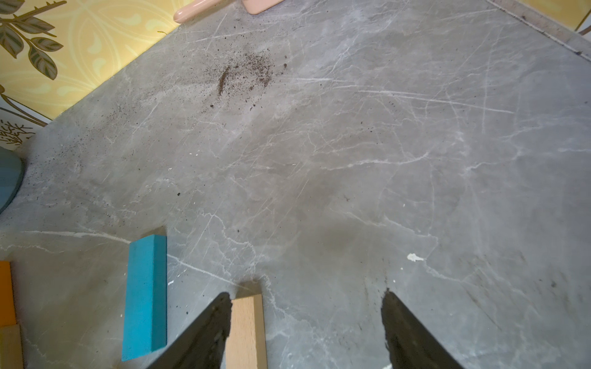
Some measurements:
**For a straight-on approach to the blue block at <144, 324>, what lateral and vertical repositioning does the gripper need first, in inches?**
left by 5.3, down by 3.4

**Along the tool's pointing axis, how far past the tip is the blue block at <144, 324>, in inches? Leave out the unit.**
1.7

